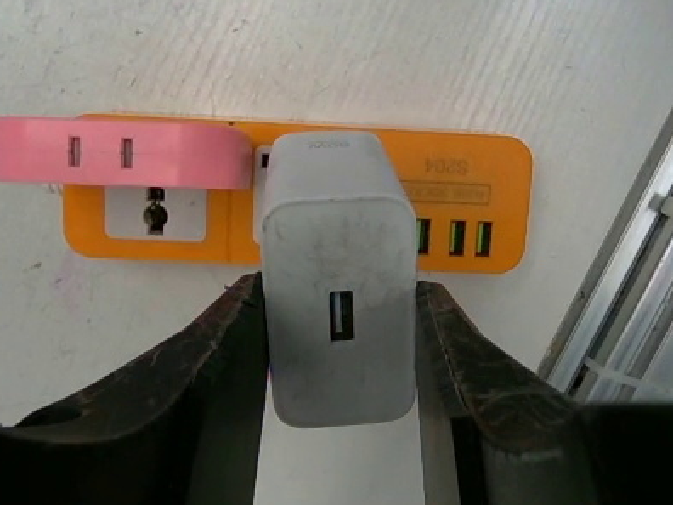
Compute the depth of the spot at pixel (21,84) in camera coordinates. Report lengths in mm.
~247 millimetres.
Range to the spot at pixel (592,53)? Report lengths in mm.
~249 millimetres.
The spot at pixel (497,434) and the spot at pixel (36,177): which is further from the camera?
The spot at pixel (36,177).
